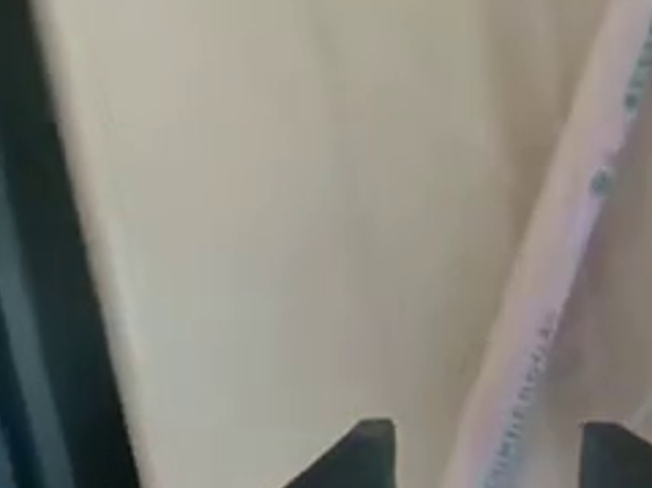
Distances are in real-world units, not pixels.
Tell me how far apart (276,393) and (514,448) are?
0.04 m

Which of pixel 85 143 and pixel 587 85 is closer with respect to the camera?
pixel 587 85

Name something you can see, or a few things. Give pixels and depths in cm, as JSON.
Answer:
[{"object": "plain wood pencil", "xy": [587, 175], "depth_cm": 10.8}]

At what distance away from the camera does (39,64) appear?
0.15 meters

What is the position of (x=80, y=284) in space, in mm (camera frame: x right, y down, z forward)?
(-39, 7, 144)

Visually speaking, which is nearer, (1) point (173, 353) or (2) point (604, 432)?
(2) point (604, 432)

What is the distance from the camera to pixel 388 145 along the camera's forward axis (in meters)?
0.12

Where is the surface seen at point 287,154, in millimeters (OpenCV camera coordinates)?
(-5, -13, 128)

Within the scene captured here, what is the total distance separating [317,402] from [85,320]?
0.136 feet

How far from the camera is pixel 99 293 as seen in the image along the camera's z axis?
0.467ft

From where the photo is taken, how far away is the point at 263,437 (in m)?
0.13

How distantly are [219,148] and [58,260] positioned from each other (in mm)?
34

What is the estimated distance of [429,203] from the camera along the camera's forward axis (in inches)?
4.64

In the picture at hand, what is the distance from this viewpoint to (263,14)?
0.13 meters

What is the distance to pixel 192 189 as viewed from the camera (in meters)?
0.14

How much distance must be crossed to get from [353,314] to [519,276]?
0.080 ft

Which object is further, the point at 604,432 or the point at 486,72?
the point at 486,72

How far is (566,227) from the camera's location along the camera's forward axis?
0.356ft
